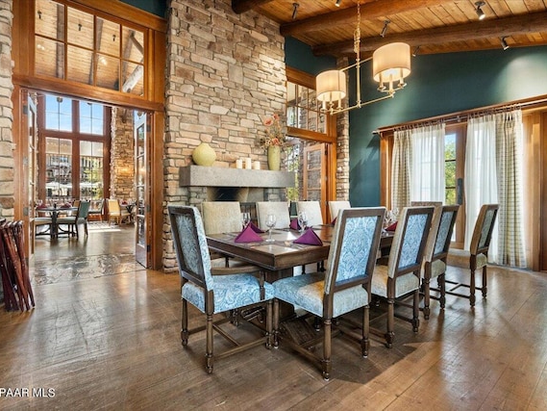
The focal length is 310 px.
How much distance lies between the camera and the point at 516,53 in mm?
4359

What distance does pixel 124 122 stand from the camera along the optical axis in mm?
11050

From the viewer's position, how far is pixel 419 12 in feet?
13.8

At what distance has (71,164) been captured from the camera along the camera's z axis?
35.2 feet

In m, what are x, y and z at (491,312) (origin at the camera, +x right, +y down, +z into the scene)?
(1.94, 0.95, 2.75)

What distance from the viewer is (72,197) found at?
10709 millimetres

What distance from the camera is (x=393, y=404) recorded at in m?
1.54

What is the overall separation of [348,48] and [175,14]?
2994 millimetres

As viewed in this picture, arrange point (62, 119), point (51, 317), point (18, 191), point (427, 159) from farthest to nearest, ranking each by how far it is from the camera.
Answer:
point (62, 119) > point (427, 159) > point (18, 191) > point (51, 317)

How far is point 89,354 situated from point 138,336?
33cm

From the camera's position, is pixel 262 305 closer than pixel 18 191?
Yes

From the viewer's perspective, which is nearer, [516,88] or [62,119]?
[516,88]

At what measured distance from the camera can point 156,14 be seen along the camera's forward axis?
13.2 feet

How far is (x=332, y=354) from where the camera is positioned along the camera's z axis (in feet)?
6.62

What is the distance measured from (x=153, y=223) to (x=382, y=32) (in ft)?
14.4

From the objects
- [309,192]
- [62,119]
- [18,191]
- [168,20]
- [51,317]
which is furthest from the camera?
[62,119]

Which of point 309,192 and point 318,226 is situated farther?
point 309,192

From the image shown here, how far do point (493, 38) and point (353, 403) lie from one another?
5.18 meters

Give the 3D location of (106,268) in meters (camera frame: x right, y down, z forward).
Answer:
(-2.35, 0.88, 4.22)

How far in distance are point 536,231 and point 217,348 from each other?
4598mm

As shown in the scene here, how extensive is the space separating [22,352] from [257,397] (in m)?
1.61

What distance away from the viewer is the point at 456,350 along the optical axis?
2079mm

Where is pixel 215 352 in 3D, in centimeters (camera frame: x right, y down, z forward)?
(-39, 98, 203)
